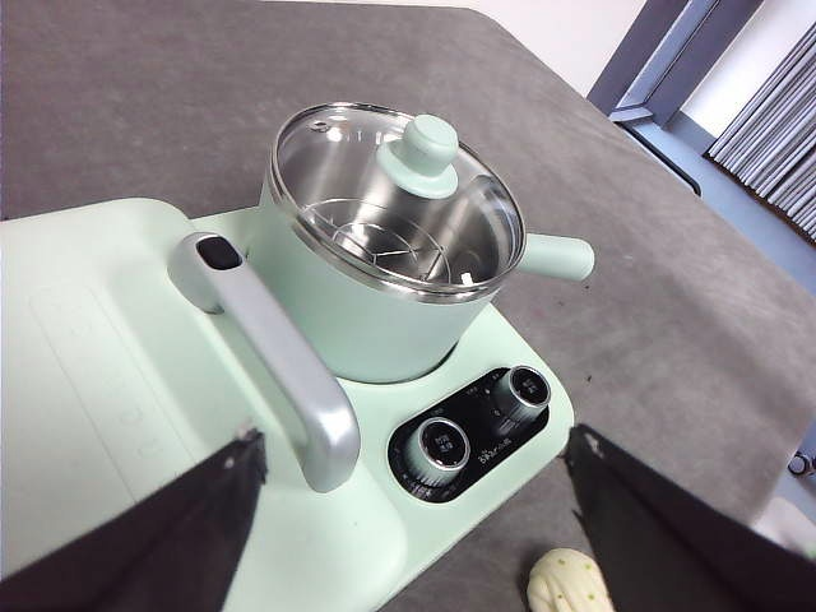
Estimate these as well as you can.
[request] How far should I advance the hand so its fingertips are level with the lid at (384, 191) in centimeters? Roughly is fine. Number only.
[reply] 23
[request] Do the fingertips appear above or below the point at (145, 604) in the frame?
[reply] above
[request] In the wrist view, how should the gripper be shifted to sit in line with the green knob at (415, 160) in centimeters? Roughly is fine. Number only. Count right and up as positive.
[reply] [+0, +4]
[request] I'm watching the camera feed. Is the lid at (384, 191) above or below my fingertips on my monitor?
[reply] above
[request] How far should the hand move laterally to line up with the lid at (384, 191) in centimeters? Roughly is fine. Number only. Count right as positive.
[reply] -2
